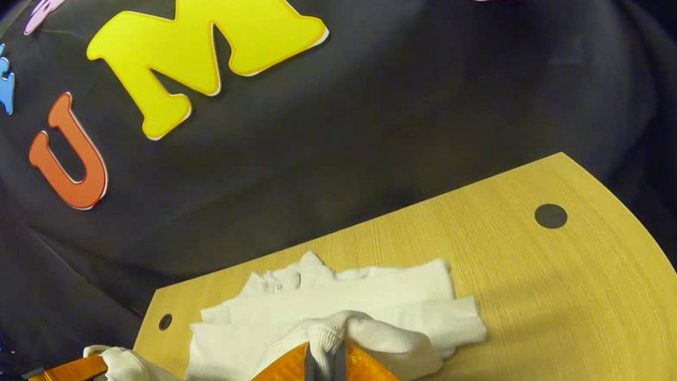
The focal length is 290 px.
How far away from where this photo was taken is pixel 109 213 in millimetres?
522

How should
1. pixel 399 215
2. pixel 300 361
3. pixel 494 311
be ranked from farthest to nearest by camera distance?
1. pixel 399 215
2. pixel 494 311
3. pixel 300 361

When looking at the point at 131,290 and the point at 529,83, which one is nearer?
the point at 529,83

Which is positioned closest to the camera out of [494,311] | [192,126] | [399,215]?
[494,311]

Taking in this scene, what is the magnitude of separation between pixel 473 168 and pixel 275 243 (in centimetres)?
43.3

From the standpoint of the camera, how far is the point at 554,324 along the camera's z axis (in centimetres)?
21.8

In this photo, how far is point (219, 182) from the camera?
1.595 ft

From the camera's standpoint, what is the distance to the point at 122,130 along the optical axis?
0.41 metres

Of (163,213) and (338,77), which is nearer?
(338,77)

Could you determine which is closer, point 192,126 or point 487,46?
point 487,46

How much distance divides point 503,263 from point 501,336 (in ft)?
0.40

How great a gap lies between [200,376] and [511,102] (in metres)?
0.76

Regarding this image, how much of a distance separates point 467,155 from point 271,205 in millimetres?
376

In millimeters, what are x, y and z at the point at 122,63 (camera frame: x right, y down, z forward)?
(-370, -278, 333)

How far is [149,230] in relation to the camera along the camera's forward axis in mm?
558

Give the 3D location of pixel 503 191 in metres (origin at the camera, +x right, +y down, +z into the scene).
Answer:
(0.295, -0.008, 0.438)

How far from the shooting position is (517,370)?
0.646 ft

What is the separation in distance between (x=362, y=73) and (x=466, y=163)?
9.88 inches

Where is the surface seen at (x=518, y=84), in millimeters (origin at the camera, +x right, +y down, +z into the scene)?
(302, -216, 370)

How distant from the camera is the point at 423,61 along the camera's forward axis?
0.36 m

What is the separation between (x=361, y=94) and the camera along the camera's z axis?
0.40m

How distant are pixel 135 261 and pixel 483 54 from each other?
0.97 meters

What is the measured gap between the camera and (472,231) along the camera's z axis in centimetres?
40.2
